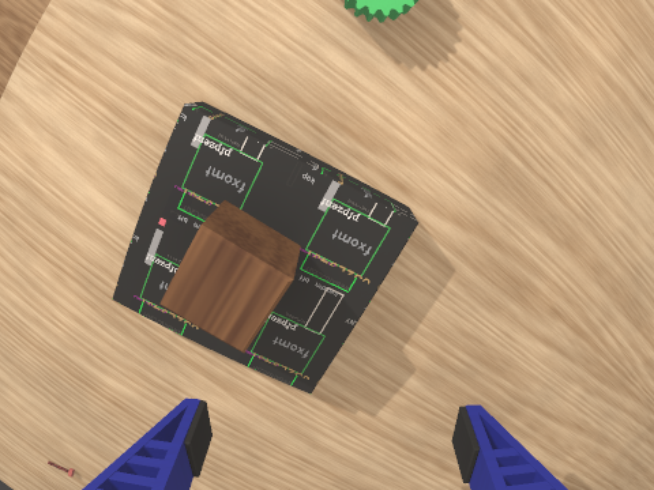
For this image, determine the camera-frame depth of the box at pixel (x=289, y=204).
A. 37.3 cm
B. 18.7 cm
B
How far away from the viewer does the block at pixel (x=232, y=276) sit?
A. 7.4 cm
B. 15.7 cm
B
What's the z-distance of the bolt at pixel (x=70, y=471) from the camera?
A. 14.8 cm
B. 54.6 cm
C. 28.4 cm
C
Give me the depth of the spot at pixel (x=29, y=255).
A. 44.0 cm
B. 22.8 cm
B
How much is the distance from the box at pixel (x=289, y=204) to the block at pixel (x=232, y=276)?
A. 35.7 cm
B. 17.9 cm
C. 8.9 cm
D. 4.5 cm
D
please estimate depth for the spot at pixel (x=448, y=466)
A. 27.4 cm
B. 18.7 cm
A
